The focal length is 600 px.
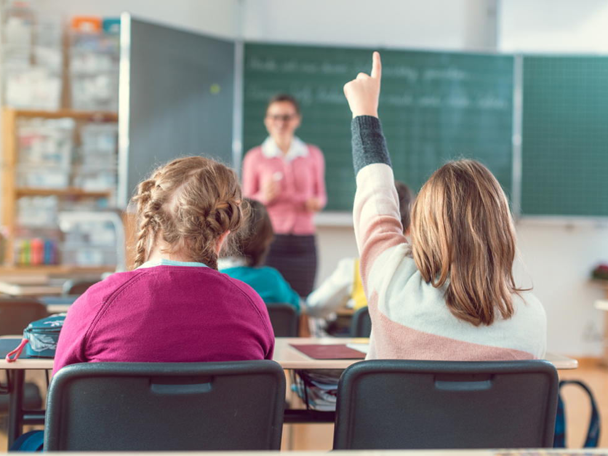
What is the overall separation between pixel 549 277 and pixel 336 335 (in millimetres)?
2614

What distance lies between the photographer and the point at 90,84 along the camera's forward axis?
13.4 feet

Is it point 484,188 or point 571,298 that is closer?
point 484,188

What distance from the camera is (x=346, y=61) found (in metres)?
4.30

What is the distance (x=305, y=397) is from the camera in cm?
169

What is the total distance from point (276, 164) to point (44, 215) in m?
1.69

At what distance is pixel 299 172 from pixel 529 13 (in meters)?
2.33

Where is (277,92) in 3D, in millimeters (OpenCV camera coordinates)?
(-186, -969, 4246)

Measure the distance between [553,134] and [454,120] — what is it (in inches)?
29.5

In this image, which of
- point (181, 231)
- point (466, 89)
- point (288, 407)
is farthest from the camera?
point (466, 89)

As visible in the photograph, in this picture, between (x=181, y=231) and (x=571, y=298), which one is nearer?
(x=181, y=231)

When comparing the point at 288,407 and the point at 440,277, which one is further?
the point at 288,407

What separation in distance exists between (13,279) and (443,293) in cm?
344

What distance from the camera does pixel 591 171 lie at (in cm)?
444

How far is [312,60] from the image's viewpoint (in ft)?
14.0

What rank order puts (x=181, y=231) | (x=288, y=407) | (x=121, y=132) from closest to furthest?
1. (x=181, y=231)
2. (x=288, y=407)
3. (x=121, y=132)

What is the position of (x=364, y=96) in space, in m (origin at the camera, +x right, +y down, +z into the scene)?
(0.13, -0.29, 1.32)

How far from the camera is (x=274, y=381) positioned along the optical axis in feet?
3.19

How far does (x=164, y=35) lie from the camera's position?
3.81 metres

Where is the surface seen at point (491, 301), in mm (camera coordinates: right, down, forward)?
(336, 131, 1070)

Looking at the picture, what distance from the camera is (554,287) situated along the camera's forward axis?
4630 millimetres

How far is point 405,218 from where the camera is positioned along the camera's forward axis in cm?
223

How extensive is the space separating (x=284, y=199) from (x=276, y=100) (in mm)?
581
